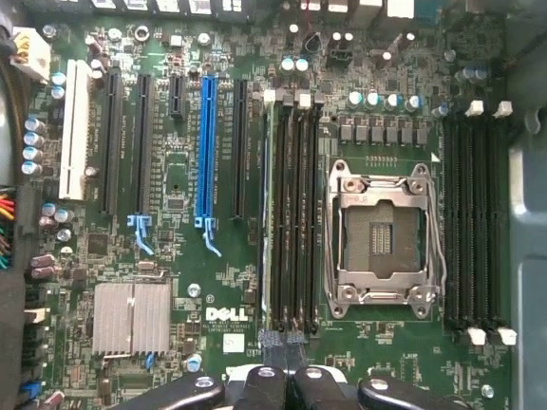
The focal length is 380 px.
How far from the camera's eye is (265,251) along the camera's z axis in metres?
0.232

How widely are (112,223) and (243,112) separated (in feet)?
0.361

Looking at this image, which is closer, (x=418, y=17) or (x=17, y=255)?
(x=17, y=255)

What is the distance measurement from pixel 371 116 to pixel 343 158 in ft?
0.116

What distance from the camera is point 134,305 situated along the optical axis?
225 millimetres

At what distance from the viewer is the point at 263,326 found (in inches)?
9.17

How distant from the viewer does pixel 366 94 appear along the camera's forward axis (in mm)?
256

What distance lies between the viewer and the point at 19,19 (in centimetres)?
23.0

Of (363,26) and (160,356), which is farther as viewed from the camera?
(363,26)

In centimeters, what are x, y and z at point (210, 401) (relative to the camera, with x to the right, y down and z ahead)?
(-1.4, 4.2, 7.9)

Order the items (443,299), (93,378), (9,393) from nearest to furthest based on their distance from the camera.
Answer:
(9,393)
(93,378)
(443,299)

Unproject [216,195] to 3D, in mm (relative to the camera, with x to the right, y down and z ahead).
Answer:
(-37, -6, 242)

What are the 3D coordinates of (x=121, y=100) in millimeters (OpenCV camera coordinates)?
(-99, -68, 239)

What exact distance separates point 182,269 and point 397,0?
8.47 inches

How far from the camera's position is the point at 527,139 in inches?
9.89

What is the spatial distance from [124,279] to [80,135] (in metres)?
0.094

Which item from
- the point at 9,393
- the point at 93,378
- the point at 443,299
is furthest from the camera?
the point at 443,299

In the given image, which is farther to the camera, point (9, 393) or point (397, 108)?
point (397, 108)

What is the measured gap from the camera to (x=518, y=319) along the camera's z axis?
0.821 ft

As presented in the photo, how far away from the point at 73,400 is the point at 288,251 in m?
0.162

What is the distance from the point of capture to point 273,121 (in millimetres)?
245

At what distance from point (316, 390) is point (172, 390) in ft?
0.106

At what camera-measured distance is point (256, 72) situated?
250 millimetres
